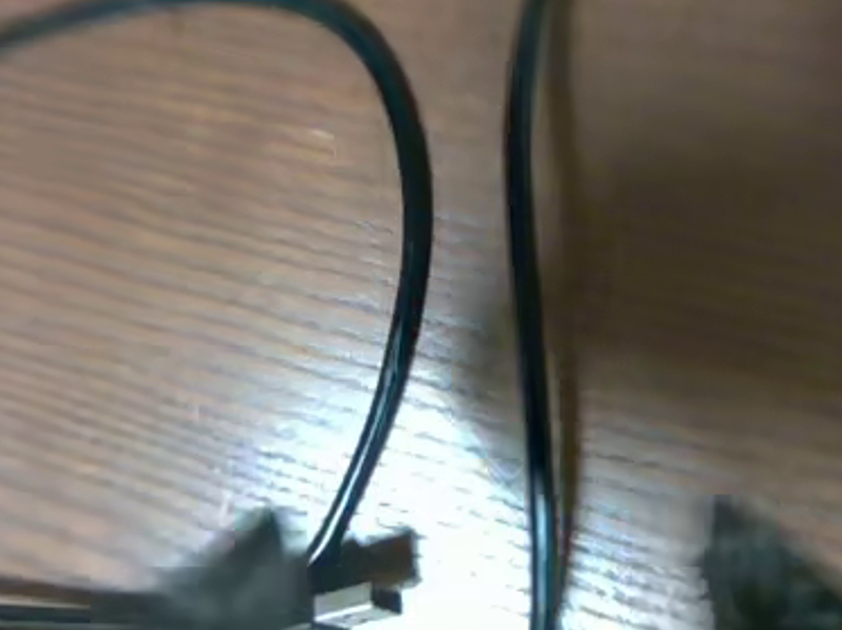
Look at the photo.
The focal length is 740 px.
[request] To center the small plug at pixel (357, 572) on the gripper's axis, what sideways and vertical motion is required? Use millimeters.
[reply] left: 24 mm, down: 34 mm
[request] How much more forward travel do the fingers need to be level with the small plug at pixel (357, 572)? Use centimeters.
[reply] 3.8 cm
